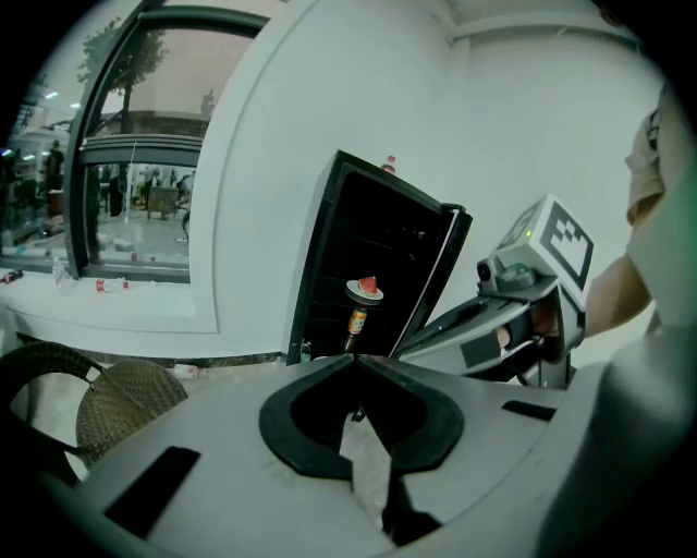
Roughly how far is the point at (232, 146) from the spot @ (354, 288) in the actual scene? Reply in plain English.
Roughly 66.8 centimeters.

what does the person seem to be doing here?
they seem to be using hand-held grippers to move things in or out of a small black fridge.

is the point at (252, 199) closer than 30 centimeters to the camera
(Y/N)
N

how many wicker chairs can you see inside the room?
there's one wicker chair.

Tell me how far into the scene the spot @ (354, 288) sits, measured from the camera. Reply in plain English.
Around 60.0 centimeters.

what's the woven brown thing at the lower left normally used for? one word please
sitting

